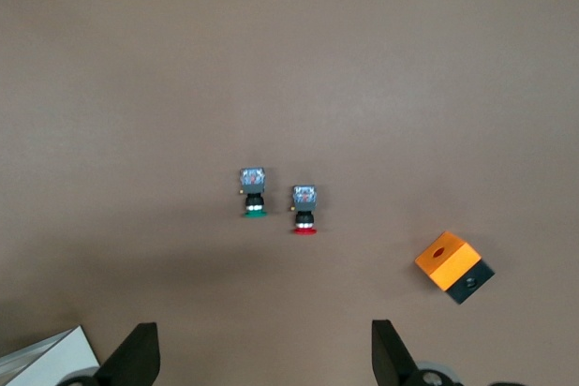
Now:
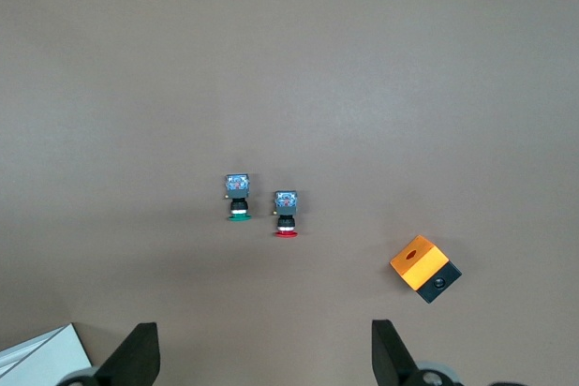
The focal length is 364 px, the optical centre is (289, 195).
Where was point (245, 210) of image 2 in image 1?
[261, 206]
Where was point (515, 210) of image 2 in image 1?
[551, 204]
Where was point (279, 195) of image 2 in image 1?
[297, 190]
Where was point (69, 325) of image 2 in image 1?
[78, 327]
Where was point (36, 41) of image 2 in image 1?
[41, 30]
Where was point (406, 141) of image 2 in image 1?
[432, 131]
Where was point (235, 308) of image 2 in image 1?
[251, 310]
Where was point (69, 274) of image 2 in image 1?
[78, 274]
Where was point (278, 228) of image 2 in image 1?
[296, 224]
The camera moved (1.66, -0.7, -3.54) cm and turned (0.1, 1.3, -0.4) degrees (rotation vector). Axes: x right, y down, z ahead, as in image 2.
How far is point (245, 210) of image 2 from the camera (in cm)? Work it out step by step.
Match in image 1: (261, 206)
Lens distortion: small
Corrected for the turn = (261, 206) rotated by (-0.1, -1.3, 0.4) degrees = (253, 206)
Disparity in x = 253 - 245 = 8 px, too small to triangulate
Estimated depth ~ 61.3 cm
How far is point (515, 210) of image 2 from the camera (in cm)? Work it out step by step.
Match in image 1: (551, 204)
Lens distortion: small
Corrected for the turn = (551, 204) rotated by (-0.1, -1.3, 0.4) degrees = (539, 206)
Disparity in x = 539 - 515 = 24 px
Pixels from centre = 539 - 289 = 250 px
Depth = (focal length * move right - pixels from centre * move ahead) / disparity = (364 * 1.66 - 250 * (-3.54)) / 24 = (604.24 - (-885)) / 24 = 1489.24 / 24 = 62.1 cm
